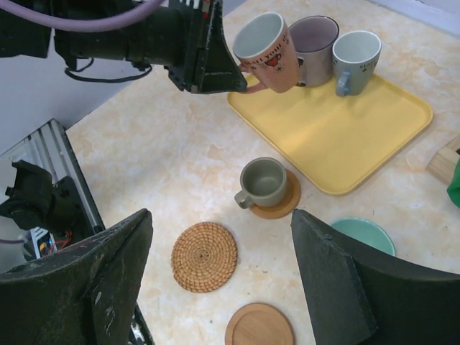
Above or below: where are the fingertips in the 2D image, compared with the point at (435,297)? The fingertips appear above the point at (435,297) in the 2D image.
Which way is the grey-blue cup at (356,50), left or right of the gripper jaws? Right for the grey-blue cup at (356,50).
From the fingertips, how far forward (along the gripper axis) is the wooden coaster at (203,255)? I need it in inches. Roughly 4.0 in ahead of the tips.
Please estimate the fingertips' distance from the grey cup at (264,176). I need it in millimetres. Distance is 303 mm.
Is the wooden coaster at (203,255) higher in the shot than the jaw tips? No.
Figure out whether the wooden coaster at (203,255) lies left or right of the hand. Left, that's it.
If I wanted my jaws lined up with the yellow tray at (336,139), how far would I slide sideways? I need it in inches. Roughly 7.1 in right for the yellow tray at (336,139).
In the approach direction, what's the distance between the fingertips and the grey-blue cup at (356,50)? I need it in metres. 0.358 m from the fingertips.
